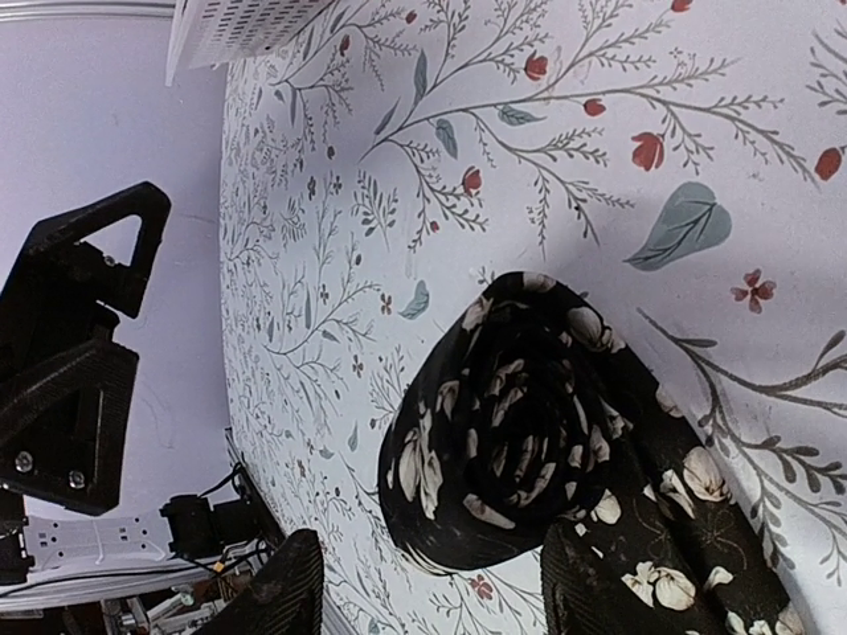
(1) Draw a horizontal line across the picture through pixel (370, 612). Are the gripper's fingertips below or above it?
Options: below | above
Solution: above
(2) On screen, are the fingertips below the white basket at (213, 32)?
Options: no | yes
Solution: yes
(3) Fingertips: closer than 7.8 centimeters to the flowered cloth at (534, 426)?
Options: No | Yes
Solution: Yes
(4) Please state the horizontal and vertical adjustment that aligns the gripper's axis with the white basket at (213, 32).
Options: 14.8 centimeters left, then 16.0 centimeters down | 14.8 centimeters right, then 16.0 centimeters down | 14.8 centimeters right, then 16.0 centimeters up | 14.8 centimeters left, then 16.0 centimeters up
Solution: 14.8 centimeters left, then 16.0 centimeters up
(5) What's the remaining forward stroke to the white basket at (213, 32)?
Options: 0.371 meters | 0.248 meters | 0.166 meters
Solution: 0.248 meters
